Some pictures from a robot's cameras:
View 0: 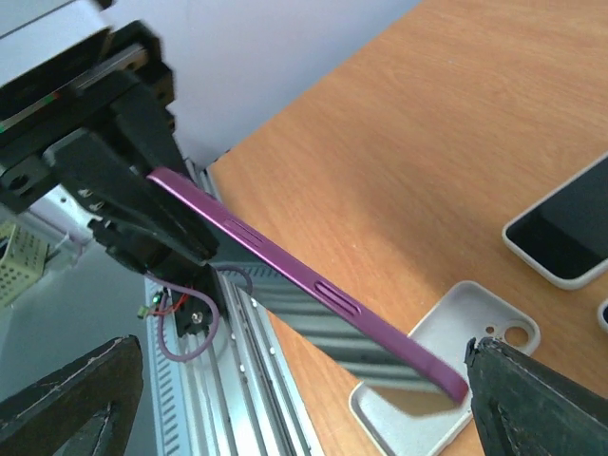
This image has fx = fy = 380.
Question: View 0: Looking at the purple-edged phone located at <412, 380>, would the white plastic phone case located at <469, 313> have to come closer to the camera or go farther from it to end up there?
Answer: closer

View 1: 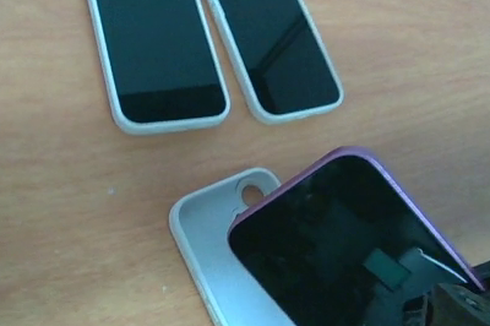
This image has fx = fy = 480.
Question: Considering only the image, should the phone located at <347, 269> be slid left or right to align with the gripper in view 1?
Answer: left

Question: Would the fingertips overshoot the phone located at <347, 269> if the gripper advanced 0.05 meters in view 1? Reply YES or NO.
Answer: NO

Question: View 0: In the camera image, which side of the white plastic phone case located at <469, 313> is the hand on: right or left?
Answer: left

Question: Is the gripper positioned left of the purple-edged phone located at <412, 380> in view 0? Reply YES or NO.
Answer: YES

